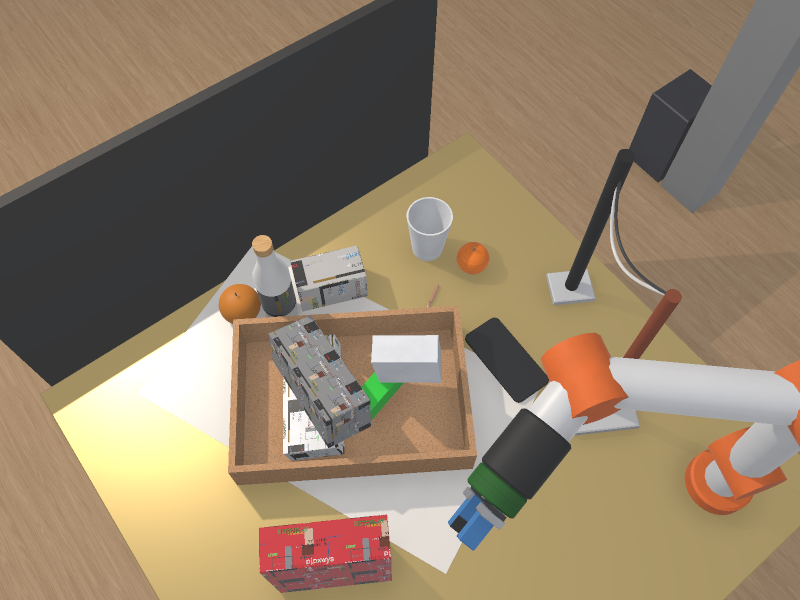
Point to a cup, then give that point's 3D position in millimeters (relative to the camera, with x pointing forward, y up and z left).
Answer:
[428,222], at (1402, 144, -53)

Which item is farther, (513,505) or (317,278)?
(317,278)

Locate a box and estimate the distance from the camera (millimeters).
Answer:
(330, 278), 1307 millimeters

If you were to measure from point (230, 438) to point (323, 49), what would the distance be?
672 millimetres

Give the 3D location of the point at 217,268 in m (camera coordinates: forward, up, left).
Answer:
(1.587, 0.066, 0.383)

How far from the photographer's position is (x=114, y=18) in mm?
2849

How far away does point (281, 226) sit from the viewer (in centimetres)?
162.4

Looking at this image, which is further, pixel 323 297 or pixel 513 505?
pixel 323 297

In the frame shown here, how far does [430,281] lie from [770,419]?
2.238ft

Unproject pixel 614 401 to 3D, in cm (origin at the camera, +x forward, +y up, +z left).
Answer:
(84.6, -11.3, -24.0)

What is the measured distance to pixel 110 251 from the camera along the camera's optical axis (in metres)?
1.337

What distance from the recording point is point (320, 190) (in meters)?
1.617

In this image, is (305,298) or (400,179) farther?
(400,179)

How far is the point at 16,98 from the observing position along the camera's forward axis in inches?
104.77

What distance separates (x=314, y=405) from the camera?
1.134 metres

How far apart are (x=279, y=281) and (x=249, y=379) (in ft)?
0.633

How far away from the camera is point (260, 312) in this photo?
1.358m

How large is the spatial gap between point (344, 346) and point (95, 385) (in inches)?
16.88

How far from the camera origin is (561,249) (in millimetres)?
1425
